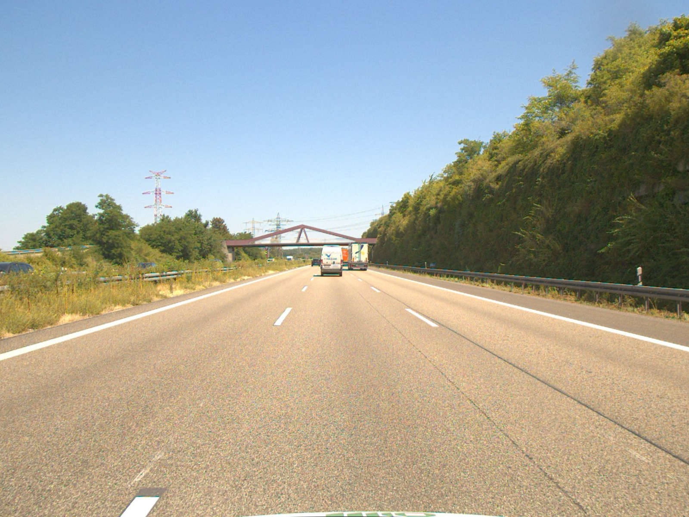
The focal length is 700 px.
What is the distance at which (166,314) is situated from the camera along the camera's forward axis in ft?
61.7

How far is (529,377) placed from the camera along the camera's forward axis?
9.18m

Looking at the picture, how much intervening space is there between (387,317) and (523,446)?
12.7 metres

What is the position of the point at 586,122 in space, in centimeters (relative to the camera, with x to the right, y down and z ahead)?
(1296, -697, 3721)

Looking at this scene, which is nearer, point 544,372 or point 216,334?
point 544,372

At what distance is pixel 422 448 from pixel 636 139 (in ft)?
97.0

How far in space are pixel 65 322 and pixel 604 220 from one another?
84.1ft

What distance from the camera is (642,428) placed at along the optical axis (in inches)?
253

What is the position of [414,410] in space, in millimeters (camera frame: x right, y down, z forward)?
(715, 1475, 7107)

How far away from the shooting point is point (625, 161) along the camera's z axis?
105ft

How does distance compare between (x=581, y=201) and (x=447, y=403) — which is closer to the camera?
(x=447, y=403)

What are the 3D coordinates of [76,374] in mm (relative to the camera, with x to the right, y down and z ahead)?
(-3482, 1436, 9036)

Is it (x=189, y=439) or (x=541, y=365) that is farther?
(x=541, y=365)

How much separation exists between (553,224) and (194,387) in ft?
116

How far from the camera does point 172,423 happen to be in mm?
6413

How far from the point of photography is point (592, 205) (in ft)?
116

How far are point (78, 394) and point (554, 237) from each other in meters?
35.0

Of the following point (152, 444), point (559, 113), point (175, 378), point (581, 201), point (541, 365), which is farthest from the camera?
point (559, 113)

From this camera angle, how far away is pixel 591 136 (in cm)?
3705

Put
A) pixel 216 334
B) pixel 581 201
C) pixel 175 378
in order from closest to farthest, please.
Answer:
pixel 175 378
pixel 216 334
pixel 581 201

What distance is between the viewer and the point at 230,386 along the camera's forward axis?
8391 mm

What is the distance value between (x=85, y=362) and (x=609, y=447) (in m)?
7.42

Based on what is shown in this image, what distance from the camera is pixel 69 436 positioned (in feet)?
19.5
